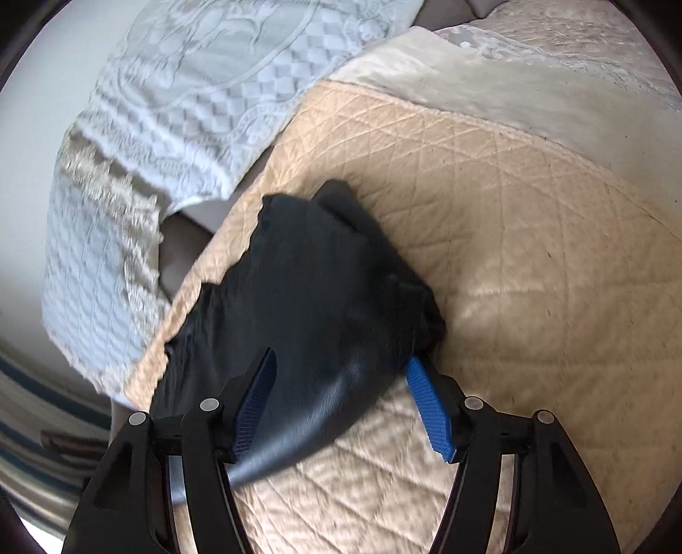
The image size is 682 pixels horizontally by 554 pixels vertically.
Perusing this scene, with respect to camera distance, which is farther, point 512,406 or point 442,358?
point 442,358

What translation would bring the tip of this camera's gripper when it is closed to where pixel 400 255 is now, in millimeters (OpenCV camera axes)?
(32, -53, 9)

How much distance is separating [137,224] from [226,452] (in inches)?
18.59

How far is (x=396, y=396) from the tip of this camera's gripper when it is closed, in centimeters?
3.4

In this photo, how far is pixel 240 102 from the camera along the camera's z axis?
28.8 cm

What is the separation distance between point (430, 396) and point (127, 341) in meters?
0.644

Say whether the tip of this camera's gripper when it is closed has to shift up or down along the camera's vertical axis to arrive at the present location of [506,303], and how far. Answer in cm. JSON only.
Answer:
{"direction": "up", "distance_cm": 2.9}

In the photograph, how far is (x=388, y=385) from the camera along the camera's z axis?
4.49 inches

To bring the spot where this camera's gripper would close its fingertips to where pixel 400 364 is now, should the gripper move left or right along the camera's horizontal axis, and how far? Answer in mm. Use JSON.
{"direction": "right", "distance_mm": 25}

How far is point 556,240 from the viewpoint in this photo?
0.085 meters

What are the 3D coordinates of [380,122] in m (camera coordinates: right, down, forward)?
(0.038, -0.153, 0.210)

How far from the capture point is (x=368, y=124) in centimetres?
21.9

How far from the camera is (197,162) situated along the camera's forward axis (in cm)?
32.5

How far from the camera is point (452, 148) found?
0.138 metres

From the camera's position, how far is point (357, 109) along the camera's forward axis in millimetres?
230

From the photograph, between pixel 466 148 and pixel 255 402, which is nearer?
pixel 255 402

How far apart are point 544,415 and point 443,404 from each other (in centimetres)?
3.8

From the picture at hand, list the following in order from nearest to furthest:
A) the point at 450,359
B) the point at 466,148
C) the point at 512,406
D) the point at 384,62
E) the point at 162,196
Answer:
the point at 512,406 → the point at 450,359 → the point at 466,148 → the point at 384,62 → the point at 162,196

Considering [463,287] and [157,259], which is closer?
[463,287]

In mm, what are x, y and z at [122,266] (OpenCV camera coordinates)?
(-416, -37, 372)

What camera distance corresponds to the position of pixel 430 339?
110 mm

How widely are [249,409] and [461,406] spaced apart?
71mm

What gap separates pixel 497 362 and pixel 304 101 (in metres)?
0.356

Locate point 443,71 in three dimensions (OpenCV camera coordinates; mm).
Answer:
(93, -194, 163)

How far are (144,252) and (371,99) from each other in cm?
43.9

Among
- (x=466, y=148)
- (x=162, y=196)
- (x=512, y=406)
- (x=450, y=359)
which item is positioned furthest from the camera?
(x=162, y=196)

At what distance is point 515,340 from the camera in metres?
0.089
